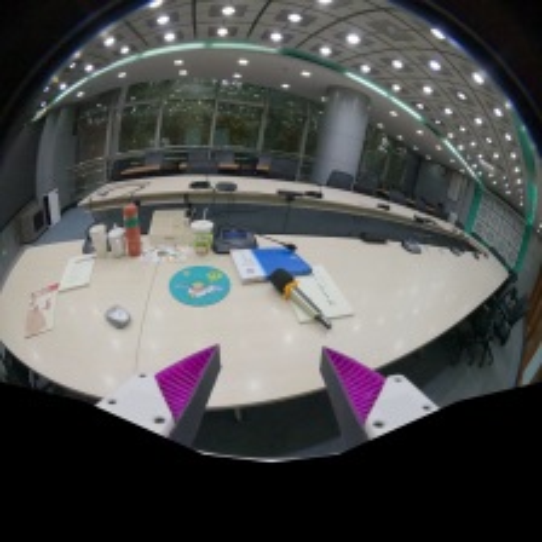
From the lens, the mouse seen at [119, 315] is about 48 cm away.
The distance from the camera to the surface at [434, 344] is 153 cm.
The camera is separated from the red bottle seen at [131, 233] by 72 cm.
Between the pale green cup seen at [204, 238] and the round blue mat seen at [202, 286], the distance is 22 cm.
